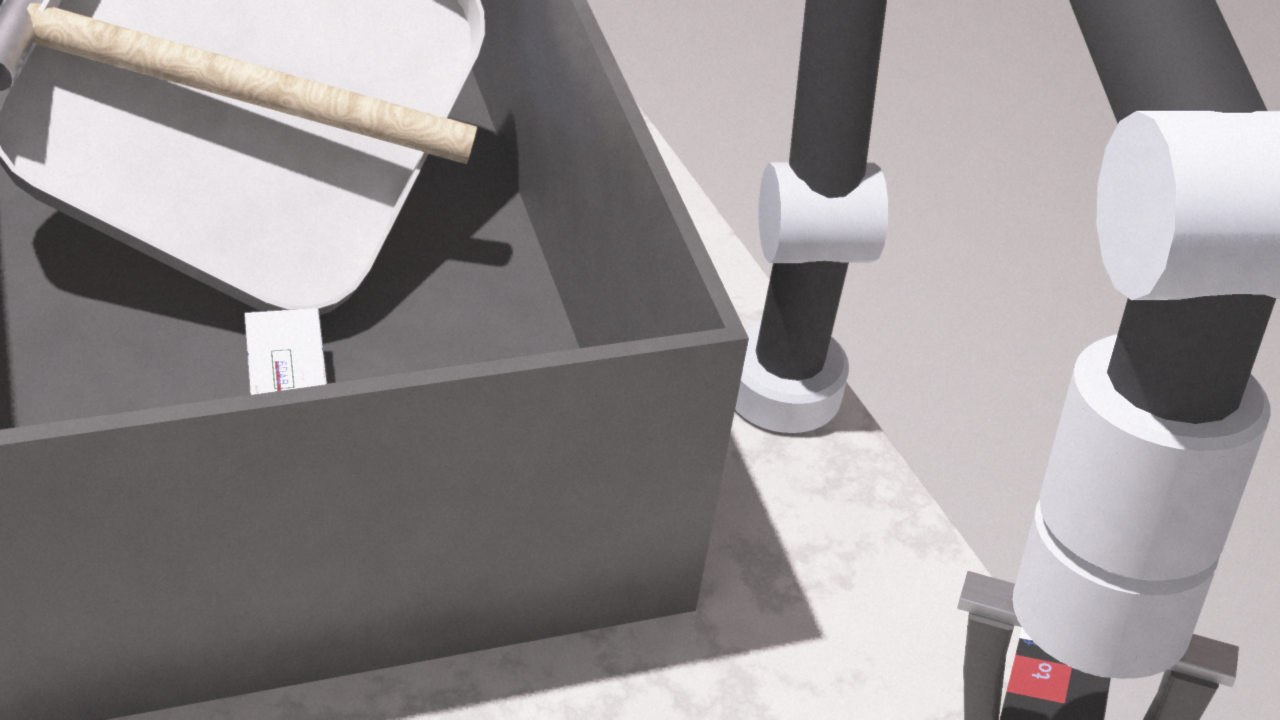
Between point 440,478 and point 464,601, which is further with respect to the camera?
point 464,601

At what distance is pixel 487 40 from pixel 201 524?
56.1cm

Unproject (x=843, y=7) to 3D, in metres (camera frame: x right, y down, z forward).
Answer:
(0.112, -0.193, 0.990)

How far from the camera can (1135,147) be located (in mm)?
564

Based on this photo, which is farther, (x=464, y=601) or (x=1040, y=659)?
(x=464, y=601)

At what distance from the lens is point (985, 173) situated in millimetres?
2911

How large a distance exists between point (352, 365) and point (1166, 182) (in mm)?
702

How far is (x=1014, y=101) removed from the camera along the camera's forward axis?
3.06 m

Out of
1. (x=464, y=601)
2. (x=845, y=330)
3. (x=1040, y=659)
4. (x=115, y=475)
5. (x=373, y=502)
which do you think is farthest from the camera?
(x=845, y=330)

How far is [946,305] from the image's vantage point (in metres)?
2.67

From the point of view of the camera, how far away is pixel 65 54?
1.16 meters

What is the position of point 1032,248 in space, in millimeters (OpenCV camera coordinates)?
(606, -172, 2787)

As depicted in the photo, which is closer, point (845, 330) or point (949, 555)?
point (949, 555)

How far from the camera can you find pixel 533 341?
3.890ft

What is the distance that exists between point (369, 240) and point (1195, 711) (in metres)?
0.68

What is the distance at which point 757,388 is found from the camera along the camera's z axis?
1.13 m

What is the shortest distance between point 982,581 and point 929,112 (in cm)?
240.2

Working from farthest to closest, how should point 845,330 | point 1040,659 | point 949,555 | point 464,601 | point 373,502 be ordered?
point 845,330, point 949,555, point 464,601, point 373,502, point 1040,659

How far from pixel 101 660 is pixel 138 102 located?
406 mm

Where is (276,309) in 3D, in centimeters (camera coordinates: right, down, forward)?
(-23.1, -3.2, 115.0)

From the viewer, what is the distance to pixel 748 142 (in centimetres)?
290.7

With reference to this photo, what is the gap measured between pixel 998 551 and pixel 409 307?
1331 mm

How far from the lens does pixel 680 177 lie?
1.33 metres
